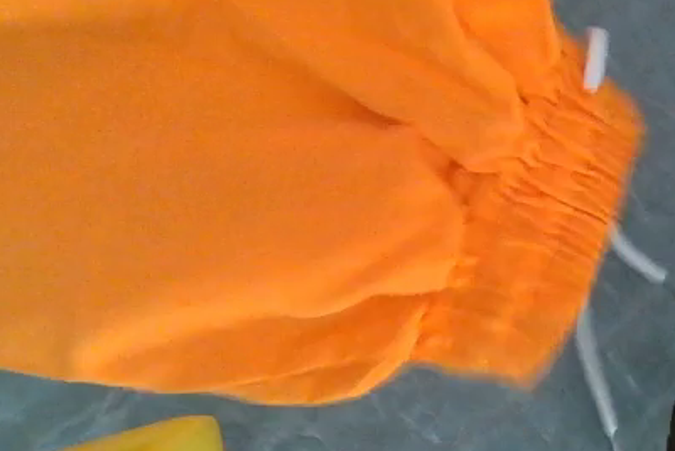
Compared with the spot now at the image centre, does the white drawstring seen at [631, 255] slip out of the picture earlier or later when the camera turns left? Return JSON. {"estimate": "earlier"}
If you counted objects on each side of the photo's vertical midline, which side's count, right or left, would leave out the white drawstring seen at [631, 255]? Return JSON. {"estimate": "left"}
